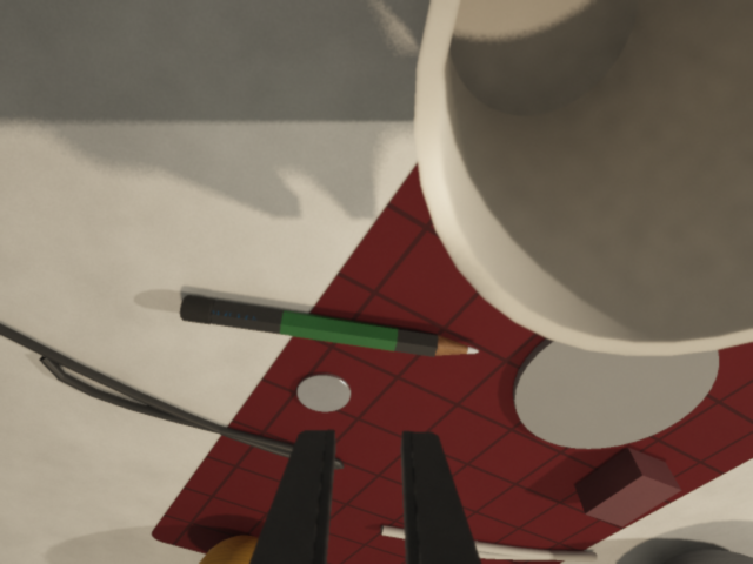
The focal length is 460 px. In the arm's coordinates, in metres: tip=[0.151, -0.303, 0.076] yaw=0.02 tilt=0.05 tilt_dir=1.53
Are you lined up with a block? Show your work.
Block: pixel (626, 488)
Spot straight below the gripper: (371, 267)
Error right in the image ≈ 0.135 m
Error up in the image ≈ -0.122 m
Image right, in the arm's axes = (cos(yaw), sin(yaw)) = (cos(0.02), sin(0.02)) = (1.000, 0.020)
Image up, in the arm's axes = (-sin(yaw), cos(yaw)) = (-0.020, 1.000)
Move = error right × image right + error up × image up = 0.135 × (1.000, 0.020) + (-0.122) × (-0.020, 1.000) = (0.137, -0.119) m
Goal = tip + move = (0.151, -0.303) + (0.137, -0.119) = (0.288, -0.422) m
Length of the move = √(0.137² + (-0.119)²) = 0.181 m
Lined up (within 0.02 m)? 0.181 ≥ 0.02, so no
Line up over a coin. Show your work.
Coin: pixel (324, 391)
Spot straight below the gripper: (371, 267)
Error right in the image ≈ -0.021 m
Error up in the image ≈ -0.069 m
Image right, in the arm's axes = (cos(yaw), sin(yaw)) = (cos(0.02), sin(0.02)) = (1.000, 0.020)
Image up, in the arm's axes = (-sin(yaw), cos(yaw)) = (-0.020, 1.000)
Move = error right × image right + error up × image up = -0.021 × (1.000, 0.020) + (-0.069) × (-0.020, 1.000) = (-0.020, -0.069) m
Goal = tip + move = (0.151, -0.303) + (-0.020, -0.069) = (0.131, -0.372) m
Length of the move = √((-0.020)² + (-0.069)²) = 0.072 m
Lined up before moving (within 0.02 m)? 0.072 ≥ 0.02, so no
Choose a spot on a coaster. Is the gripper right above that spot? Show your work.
Coaster: pixel (607, 394)
Spot straight below the gripper: (371, 267)
Error right in the image ≈ 0.112 m
Error up in the image ≈ -0.065 m
Image right, in the arm's axes = (cos(yaw), sin(yaw)) = (cos(0.02), sin(0.02)) = (1.000, 0.020)
Image up, in the arm's axes = (-sin(yaw), cos(yaw)) = (-0.020, 1.000)
Move = error right × image right + error up × image up = 0.112 × (1.000, 0.020) + (-0.065) × (-0.020, 1.000) = (0.113, -0.063) m
Goal = tip + move = (0.151, -0.303) + (0.113, -0.063) = (0.264, -0.366) m
Length of the move = √(0.113² + (-0.063)²) = 0.129 m
Lined up (within 0.02 m)? 0.129 ≥ 0.02, so no
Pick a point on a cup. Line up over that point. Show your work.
Cup: pixel (595, 166)
Spot straight below the gripper: (371, 267)
Error right in the image ≈ 0.056 m
Error up in the image ≈ 0.058 m
Image right, in the arm's axes = (cos(yaw), sin(yaw)) = (cos(0.02), sin(0.02)) = (1.000, 0.020)
Image up, in the arm's axes = (-sin(yaw), cos(yaw)) = (-0.020, 1.000)
Move = error right × image right + error up × image up = 0.056 × (1.000, 0.020) + 0.058 × (-0.020, 1.000) = (0.055, 0.059) m
Goal = tip + move = (0.151, -0.303) + (0.055, 0.059) = (0.206, -0.244) m
Length of the move = √(0.055² + 0.059²) = 0.081 m
Lined up before moving (within 0.02 m)? 0.081 ≥ 0.02, so no
